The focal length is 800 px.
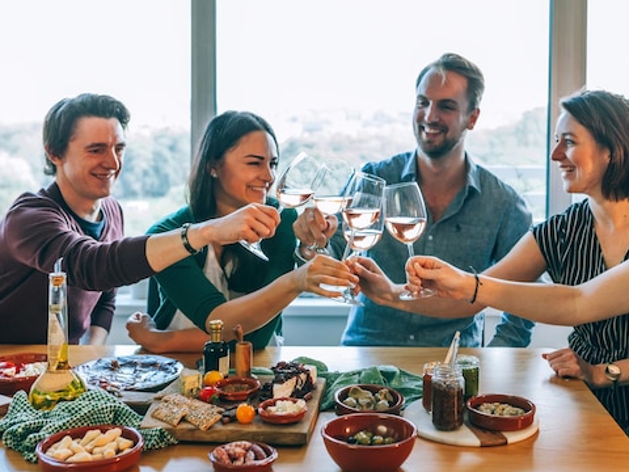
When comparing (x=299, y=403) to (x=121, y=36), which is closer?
(x=299, y=403)

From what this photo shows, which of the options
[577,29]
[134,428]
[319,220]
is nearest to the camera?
[134,428]

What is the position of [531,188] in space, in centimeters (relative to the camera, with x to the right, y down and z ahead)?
(97, -21, 354)

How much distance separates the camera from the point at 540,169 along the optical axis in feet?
11.5

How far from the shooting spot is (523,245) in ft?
7.60

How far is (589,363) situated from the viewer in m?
1.96

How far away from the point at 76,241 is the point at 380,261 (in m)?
1.11

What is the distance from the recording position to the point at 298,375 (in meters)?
1.66

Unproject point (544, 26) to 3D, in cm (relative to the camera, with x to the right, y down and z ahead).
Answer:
(100, -91, 343)

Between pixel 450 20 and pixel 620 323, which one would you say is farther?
pixel 450 20

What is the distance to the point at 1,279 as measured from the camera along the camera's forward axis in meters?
2.38

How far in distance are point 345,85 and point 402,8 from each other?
0.41 metres

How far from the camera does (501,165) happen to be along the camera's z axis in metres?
3.53

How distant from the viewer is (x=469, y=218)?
2.78 m

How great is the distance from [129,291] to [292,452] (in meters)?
2.36

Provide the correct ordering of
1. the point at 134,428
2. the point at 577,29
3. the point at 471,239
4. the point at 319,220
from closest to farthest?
the point at 134,428 < the point at 319,220 < the point at 471,239 < the point at 577,29

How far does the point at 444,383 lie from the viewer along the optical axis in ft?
4.91

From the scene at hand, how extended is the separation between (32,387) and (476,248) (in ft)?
5.32

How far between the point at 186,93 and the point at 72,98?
1004 mm

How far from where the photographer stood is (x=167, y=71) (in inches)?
137

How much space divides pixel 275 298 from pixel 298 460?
75 cm

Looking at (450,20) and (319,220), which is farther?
(450,20)

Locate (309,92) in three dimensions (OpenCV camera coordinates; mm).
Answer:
(-19, -625, 3482)
